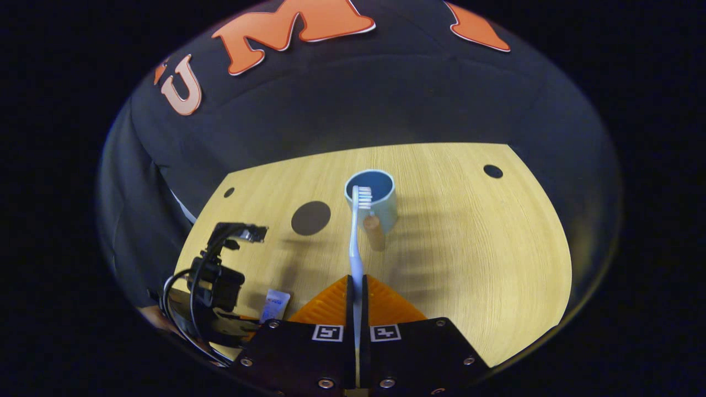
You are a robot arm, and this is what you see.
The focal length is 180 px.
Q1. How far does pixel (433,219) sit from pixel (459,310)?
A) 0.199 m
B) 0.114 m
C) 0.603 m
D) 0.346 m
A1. A) 0.199 m

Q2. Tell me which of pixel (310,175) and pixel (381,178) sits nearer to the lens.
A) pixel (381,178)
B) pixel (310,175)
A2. A) pixel (381,178)

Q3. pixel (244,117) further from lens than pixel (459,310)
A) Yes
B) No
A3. A) Yes

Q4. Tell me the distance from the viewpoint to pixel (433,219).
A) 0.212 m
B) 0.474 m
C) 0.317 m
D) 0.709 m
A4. C) 0.317 m

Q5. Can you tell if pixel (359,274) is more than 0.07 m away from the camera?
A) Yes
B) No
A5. A) Yes

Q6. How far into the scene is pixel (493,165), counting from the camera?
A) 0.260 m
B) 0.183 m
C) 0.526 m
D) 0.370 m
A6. D) 0.370 m

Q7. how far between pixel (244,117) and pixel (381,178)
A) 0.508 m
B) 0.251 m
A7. A) 0.508 m

